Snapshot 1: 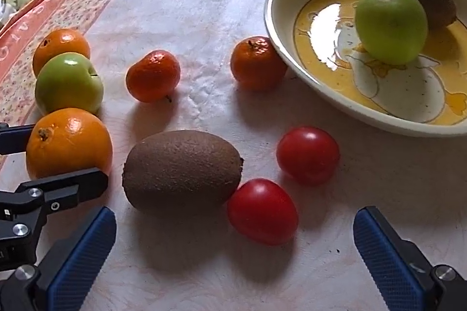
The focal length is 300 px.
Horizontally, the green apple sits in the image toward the right.
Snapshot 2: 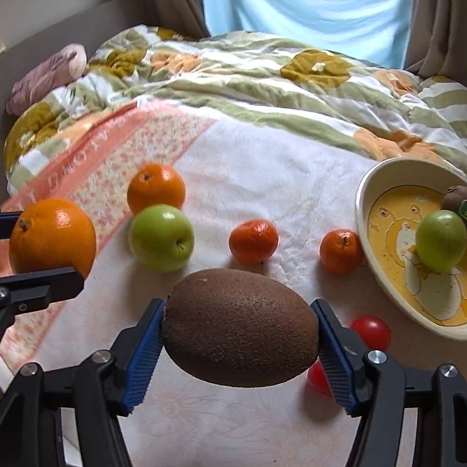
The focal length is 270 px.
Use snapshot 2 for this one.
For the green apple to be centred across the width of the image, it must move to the right.
